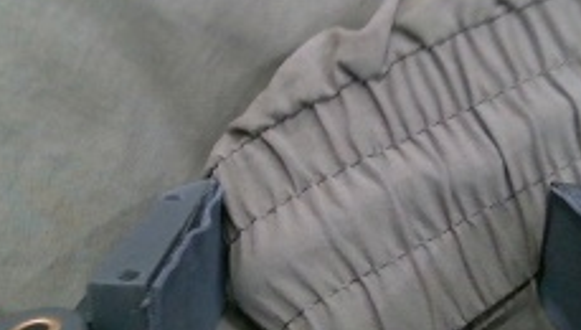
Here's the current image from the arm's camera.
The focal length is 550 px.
Operator: What distance is the surface at [445, 232] from the camera at?
Robot: Close to 9.3 cm.
Operator: In this picture, how far from the camera is the surface at [224, 143]?
Robot: Roughly 10.3 cm from the viewpoint.
Operator: Say how far the surface at [450, 194] is from the gathered elastic waistband seen at [432, 201].
Robot: Straight line: 0.3 cm.
Operator: Tell me if the surface at [450, 194] is beyond 5 cm from the camera. (Y/N)
Robot: Y
Operator: At what distance from the camera does the gathered elastic waistband seen at [432, 201] appear?
Robot: Estimated at 9.3 cm.
